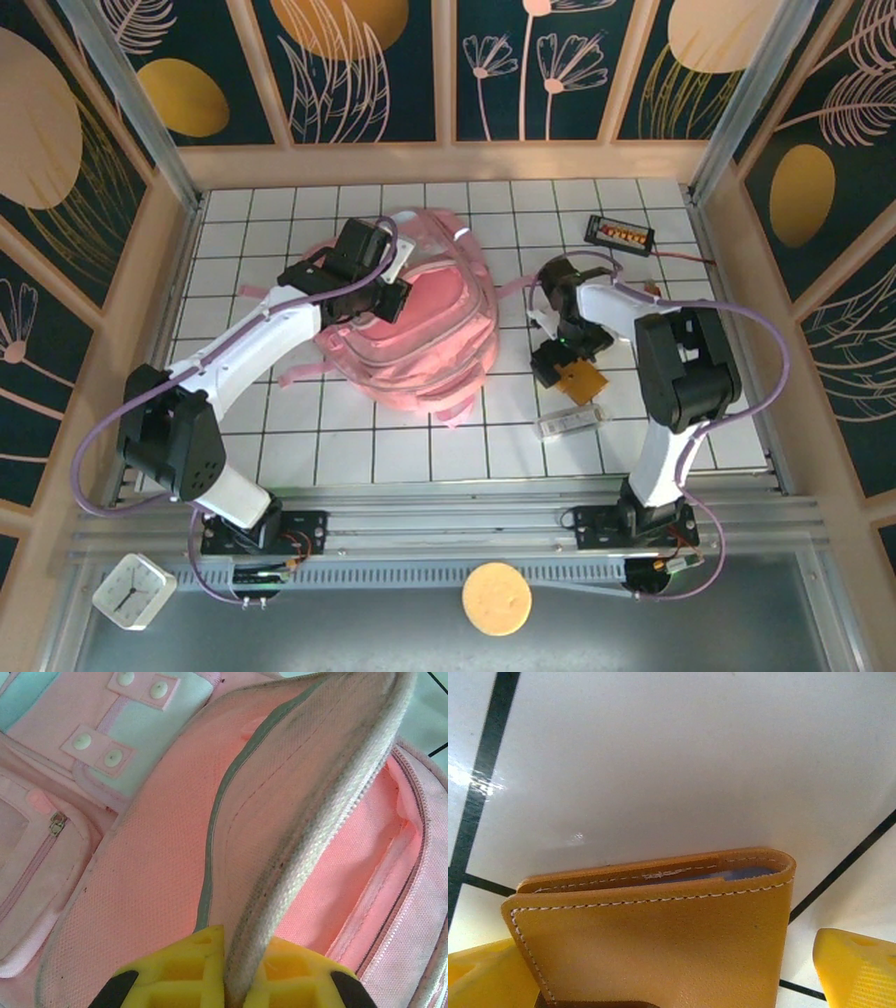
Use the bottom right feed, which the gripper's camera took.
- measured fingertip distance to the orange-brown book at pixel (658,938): 2.2 centimetres
